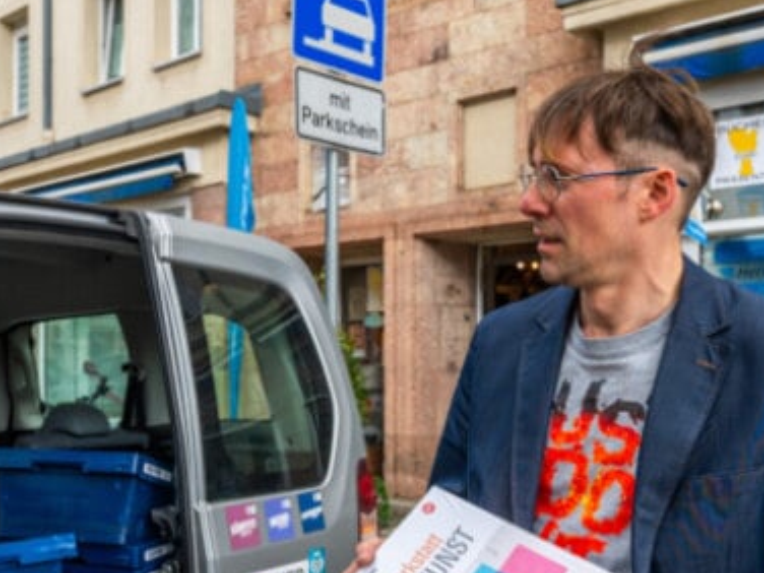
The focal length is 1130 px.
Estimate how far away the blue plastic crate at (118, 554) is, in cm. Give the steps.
Opposite edges: (75, 556), (174, 555)
True span ≈ 27.3 cm
Span in pixels = √((174 - 75)² + (556 - 555)²) = 99 px
Distance = focal length · true span / span in pixels = 1130 · 27.3 / 99 = 311.6 cm
